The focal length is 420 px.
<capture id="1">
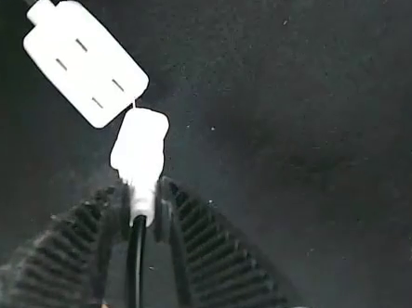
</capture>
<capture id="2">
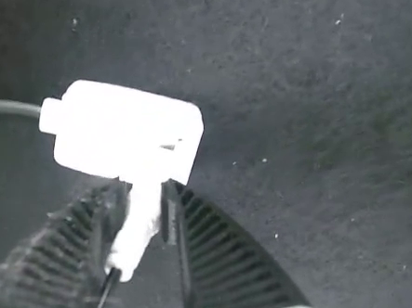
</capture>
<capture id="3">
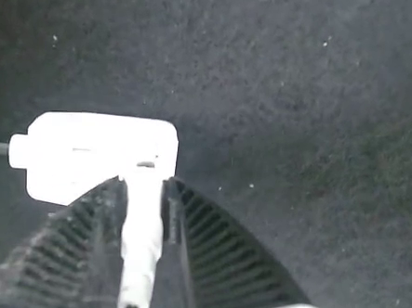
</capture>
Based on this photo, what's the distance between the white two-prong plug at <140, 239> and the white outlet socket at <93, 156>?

3.5 cm.

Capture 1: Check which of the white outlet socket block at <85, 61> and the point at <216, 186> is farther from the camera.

The point at <216, 186>.

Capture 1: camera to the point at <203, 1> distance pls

17.9 cm.

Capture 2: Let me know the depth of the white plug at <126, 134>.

13.9 cm.

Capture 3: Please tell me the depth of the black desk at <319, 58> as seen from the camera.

13.2 cm.

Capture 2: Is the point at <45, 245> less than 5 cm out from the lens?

No.

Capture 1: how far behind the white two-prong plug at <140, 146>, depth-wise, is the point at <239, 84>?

5.4 cm.

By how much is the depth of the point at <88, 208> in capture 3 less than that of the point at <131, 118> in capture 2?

2.7 cm.

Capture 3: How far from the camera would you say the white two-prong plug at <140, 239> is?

12.5 cm.

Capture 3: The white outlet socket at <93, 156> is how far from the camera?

14.0 cm.

